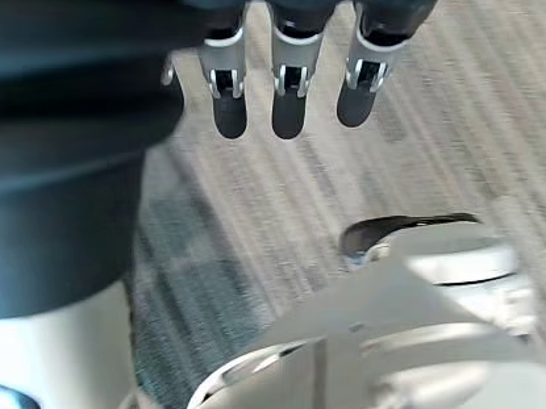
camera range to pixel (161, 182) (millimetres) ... 661
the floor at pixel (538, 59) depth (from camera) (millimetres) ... 546
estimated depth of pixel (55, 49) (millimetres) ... 47
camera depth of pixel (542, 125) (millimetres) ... 538
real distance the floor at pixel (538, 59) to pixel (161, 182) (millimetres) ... 571
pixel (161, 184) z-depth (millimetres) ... 660
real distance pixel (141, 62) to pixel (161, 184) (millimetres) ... 628
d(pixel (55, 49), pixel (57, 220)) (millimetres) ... 23
